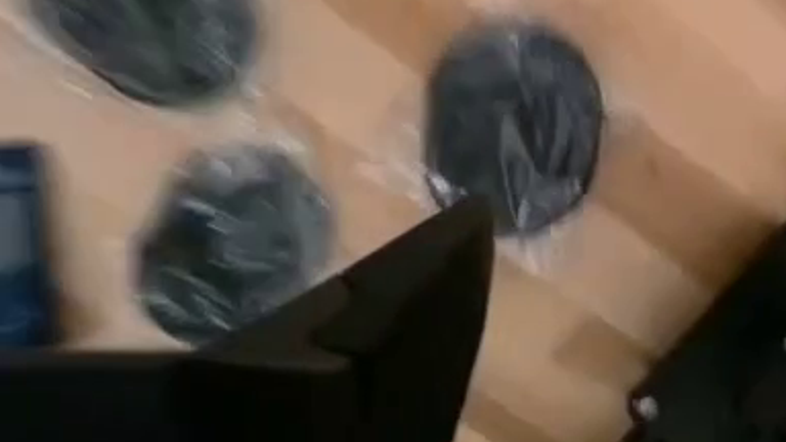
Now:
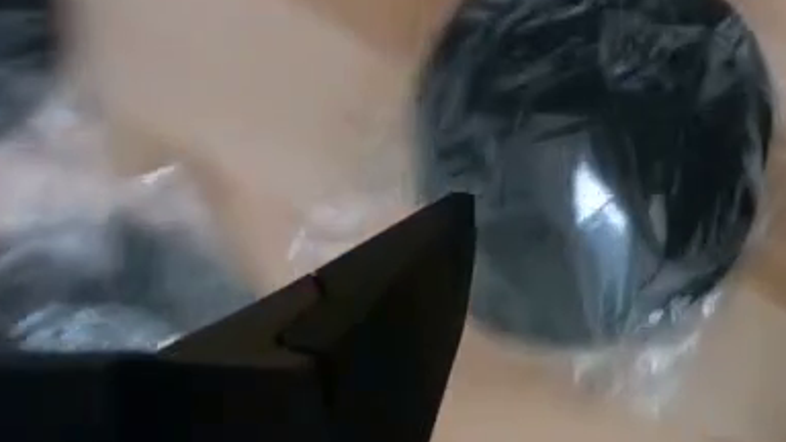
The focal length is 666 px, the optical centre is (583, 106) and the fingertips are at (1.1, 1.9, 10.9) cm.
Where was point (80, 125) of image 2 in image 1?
[258, 95]
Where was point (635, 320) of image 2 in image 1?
[540, 222]
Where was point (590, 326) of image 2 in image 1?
[514, 223]
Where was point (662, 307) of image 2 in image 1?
[553, 214]
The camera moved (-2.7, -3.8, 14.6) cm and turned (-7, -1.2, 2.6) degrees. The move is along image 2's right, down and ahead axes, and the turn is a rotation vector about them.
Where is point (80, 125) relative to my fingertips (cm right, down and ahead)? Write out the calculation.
In image 1: (258, 95)
Lens distortion: small
Corrected for the turn = (258, 95) rotated by (7, 1.2, -2.6) degrees = (271, 28)
Parallax in x = 271 - 80 = 191 px
Pixels from centre = 271 - 583 = -312 px
Depth = (focal length * move right - pixels from centre * move ahead) / parallax = (666 * (-2.7) - (-312) * 14.6) / 191 = (-1798.2 - (-4555.2)) / 191 = 2757 / 191 = 14.4 cm
Right of the camera = (x - centre x) * depth / focal length = (80 - 583) * 14.4 / 666 = -10.9 cm
Down from the camera = (y - centre y) * depth / focal length = (125 - 106) * 14.4 / 666 = 0.4 cm
From the fingertips = (right, down, depth) - fingertips = (-10.9, 0.4, 14.4) - (1.1, 1.9, 10.9) = (-12.0, -1.5, 3.5) cm
If I closed now, would that point be between the fingertips? no
